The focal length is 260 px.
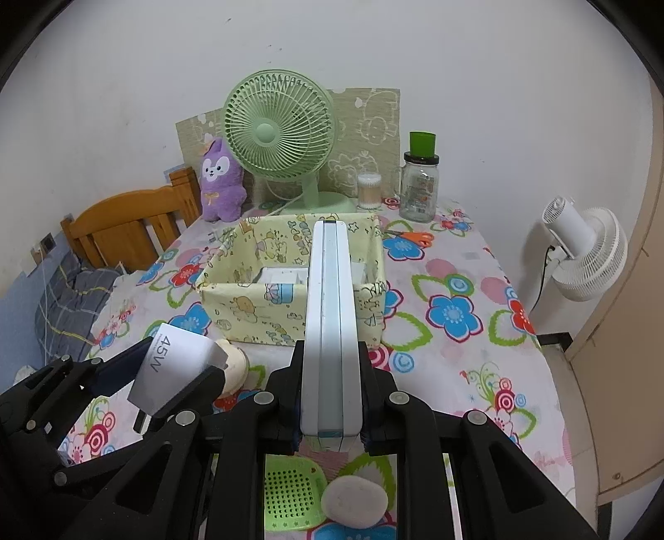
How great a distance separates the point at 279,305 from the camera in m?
0.240

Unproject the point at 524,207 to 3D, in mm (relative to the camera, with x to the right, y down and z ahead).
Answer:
(571, -228, 564)

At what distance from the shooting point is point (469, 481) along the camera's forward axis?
0.151 feet

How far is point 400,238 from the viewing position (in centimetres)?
45.9

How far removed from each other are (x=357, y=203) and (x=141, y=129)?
70.9cm

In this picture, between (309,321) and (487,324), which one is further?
(487,324)

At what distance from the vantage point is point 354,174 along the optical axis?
0.598 metres

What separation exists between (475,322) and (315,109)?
38.7 centimetres

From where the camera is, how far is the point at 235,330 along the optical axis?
282 millimetres

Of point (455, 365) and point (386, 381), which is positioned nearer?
point (386, 381)

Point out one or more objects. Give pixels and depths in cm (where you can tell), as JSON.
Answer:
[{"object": "white clip fan", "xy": [581, 254]}, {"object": "long white remote control", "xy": [330, 324], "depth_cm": 9.9}, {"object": "table", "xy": [457, 332], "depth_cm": 28.7}, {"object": "white oval case", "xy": [355, 501], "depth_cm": 15.0}]

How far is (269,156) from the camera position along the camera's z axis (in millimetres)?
388

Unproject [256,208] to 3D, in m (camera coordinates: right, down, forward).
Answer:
(-0.194, -0.200, 0.634)

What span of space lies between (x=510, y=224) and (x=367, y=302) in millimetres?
660

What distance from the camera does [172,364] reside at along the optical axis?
11.6 centimetres

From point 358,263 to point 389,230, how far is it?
16.6 cm

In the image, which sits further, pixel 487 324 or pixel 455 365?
pixel 487 324

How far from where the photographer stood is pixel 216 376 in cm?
12.0
